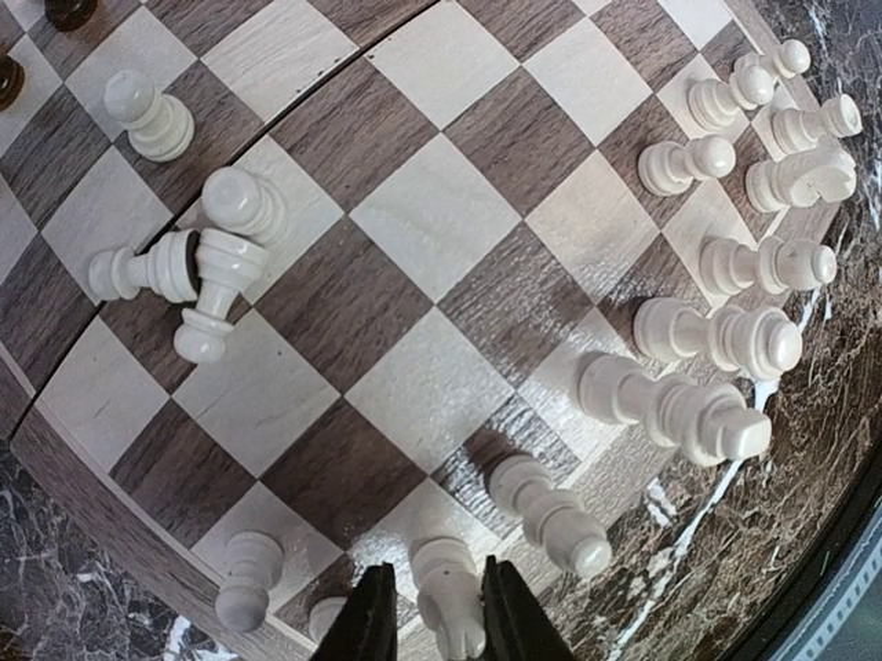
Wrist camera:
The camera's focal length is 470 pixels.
### How far left/right must the TCP travel to sit in line with the white pawn @ (160,124) in inches? Positive means right.
-2.4

### What is the separation between the fingertips and the chessboard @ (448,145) in inches?
4.0

### Let me know the depth of the white pawn @ (160,124). I need it in inches.
3.4

### How big a vertical shift, in the gripper's frame, aims the gripper at the white pawn @ (160,124) in inches? Count down as positive.
-3.7

